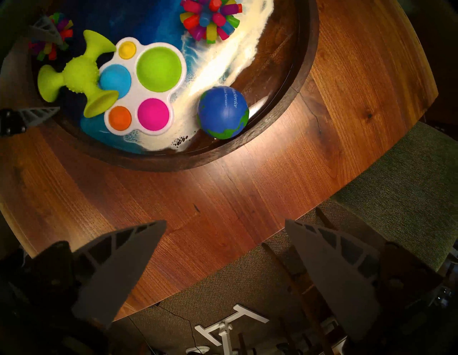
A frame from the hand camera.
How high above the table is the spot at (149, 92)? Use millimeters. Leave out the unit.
19
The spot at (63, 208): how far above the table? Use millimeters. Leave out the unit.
0
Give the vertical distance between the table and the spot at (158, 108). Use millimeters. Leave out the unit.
20
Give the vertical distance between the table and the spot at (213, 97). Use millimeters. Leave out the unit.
70
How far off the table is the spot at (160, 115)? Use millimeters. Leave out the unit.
21
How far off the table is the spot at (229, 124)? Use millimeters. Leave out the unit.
74
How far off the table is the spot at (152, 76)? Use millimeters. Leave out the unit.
28
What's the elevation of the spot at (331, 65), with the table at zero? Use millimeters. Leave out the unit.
0
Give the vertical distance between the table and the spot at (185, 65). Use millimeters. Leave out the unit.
18
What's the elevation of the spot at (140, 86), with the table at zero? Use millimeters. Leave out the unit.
19
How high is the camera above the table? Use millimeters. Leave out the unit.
274
